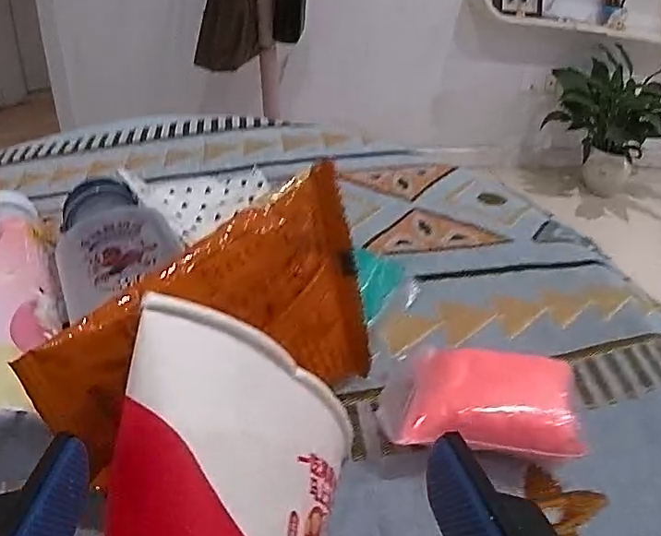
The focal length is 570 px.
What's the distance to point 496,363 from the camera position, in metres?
0.190
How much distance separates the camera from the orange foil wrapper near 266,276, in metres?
0.164
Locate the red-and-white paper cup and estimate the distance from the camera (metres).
220,488, 0.114 m
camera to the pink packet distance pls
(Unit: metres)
0.174
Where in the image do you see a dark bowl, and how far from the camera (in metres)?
not in frame
